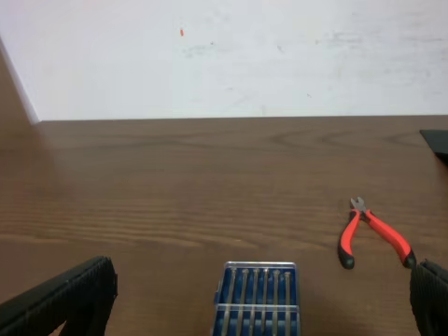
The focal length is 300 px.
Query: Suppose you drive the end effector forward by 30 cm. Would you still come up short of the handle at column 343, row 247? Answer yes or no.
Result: No
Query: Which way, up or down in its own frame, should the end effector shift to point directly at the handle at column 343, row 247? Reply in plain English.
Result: It's down.
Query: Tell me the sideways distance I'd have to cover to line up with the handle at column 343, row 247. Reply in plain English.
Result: Maybe 7.9 cm right.
